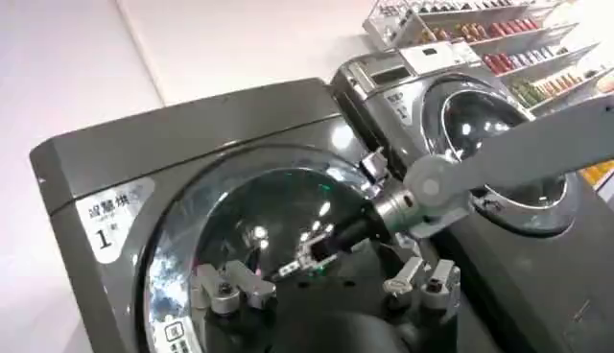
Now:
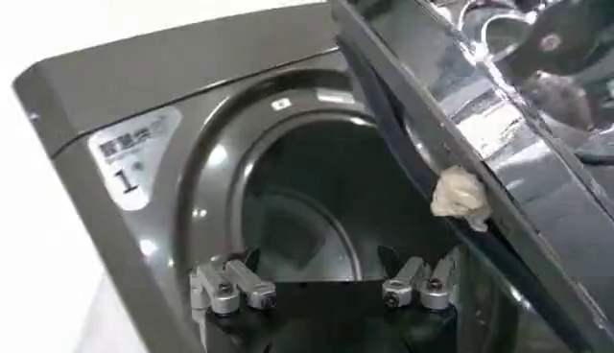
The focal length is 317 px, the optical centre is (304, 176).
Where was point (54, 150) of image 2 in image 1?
[52, 209]
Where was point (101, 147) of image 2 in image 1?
[88, 210]
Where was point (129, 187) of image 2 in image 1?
[105, 244]
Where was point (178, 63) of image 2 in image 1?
[161, 140]
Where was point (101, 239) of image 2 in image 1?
[76, 284]
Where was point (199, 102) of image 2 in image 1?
[171, 174]
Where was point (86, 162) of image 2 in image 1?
[75, 222]
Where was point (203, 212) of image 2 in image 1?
[162, 266]
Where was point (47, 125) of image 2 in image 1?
[50, 188]
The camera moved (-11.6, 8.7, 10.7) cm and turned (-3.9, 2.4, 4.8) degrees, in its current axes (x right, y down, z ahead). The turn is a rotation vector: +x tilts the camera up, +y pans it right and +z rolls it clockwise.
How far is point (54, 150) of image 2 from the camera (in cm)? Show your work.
In image 1: (52, 209)
Lens distortion: small
With the camera's turn undone = (52, 209) rotated by (3.9, -2.4, -4.8) degrees = (34, 210)
Parallax in y = 210 − 150 = 60 px
Pixels from centre = 210 − 176 = 34 px
Depth = (focal length × move down − pixels from centre × move ahead) / parallax = (317 × 8.7 − 34 × 10.7) / 60 = (2757.9 − 363.8) / 60 = 2394.1 / 60 = 39.9 cm
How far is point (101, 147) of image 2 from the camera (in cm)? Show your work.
In image 1: (88, 210)
Lens distortion: small
With the camera's turn undone = (88, 210) rotated by (3.9, -2.4, -4.8) degrees = (72, 208)
Parallax in y = 208 − 147 = 61 px
Pixels from centre = 208 − 176 = 32 px
Depth = (focal length × move down − pixels from centre × move ahead) / parallax = (317 × 8.7 − 32 × 10.7) / 61 = (2757.9 − 342.4) / 61 = 2415.5 / 61 = 39.6 cm
